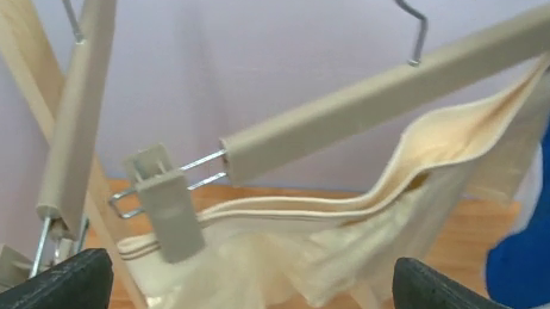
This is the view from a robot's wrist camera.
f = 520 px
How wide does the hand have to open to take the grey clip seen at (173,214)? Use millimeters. 21 mm.
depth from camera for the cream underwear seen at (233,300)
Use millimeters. 321 mm.
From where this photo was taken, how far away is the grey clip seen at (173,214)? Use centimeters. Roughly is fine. 24 cm.
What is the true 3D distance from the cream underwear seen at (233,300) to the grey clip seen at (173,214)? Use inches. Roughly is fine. 4 in.
